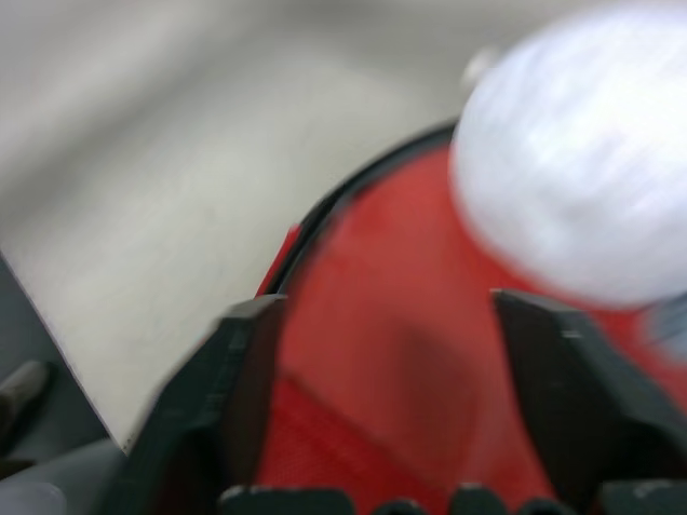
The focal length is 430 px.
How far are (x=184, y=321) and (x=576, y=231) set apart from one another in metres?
0.148

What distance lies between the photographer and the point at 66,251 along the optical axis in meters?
0.205

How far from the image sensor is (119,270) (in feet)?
0.639

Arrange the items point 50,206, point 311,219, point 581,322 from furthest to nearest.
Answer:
point 50,206, point 311,219, point 581,322

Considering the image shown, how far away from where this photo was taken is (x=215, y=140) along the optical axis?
22.7 cm

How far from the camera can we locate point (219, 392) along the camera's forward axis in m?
0.064

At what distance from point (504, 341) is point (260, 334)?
0.057 meters

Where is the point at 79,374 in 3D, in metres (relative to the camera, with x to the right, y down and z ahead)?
(-0.109, 0.048, 0.172)

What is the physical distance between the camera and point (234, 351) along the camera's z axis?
0.233ft

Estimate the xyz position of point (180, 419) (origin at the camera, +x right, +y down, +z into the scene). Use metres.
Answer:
(-0.023, 0.023, 0.060)

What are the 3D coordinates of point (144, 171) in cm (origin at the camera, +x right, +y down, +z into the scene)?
(-10.6, -4.6, 22.4)

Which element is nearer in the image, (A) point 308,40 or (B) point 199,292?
(B) point 199,292

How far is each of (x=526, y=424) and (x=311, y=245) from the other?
3.84 inches

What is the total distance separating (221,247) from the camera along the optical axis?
192 millimetres

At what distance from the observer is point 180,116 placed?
242 mm

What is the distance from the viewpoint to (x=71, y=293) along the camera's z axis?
0.632 feet

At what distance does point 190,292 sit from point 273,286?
0.053 meters

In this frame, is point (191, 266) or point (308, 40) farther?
point (308, 40)

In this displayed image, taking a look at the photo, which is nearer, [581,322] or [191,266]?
[581,322]

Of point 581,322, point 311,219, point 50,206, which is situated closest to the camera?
point 581,322

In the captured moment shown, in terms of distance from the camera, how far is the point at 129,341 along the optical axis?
176 mm

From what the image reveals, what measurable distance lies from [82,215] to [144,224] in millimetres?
38

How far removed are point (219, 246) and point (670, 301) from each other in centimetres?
16.6
